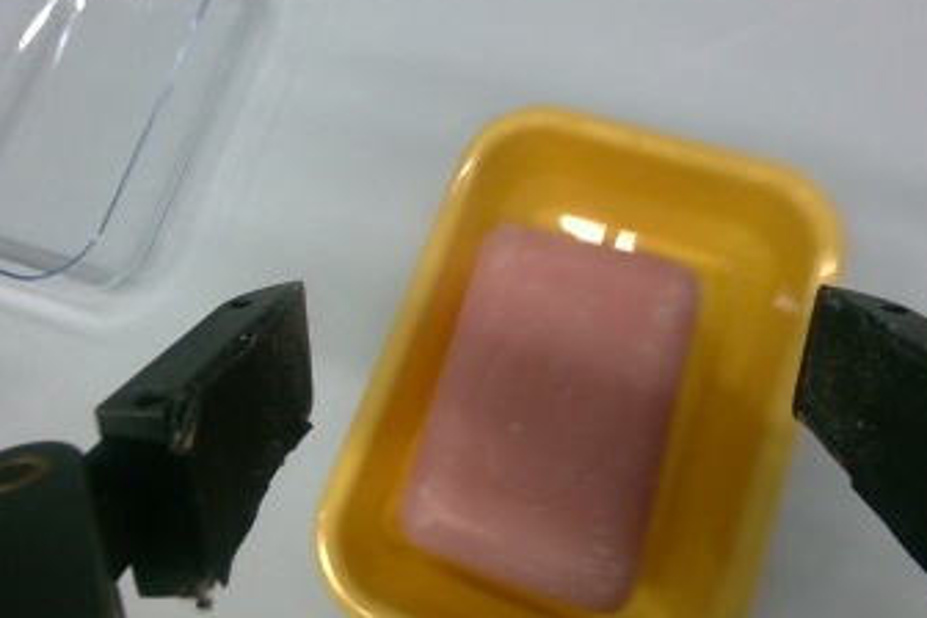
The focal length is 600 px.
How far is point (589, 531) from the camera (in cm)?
12.2
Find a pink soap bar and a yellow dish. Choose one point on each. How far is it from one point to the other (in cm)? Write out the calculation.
Pink soap bar: pixel (536, 464), depth ≈ 12.6 cm
Yellow dish: pixel (580, 175), depth ≈ 16.0 cm
Offset across the image ≈ 6.9 cm
Depth offset = 16.0 - 12.6 = 3.4 cm
Distance = sqrt(offset across the image^2 + depth offset^2) = sqrt(6.9^2 + 3.4^2) = 7.7 cm
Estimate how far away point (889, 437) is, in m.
0.08
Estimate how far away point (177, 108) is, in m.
0.21
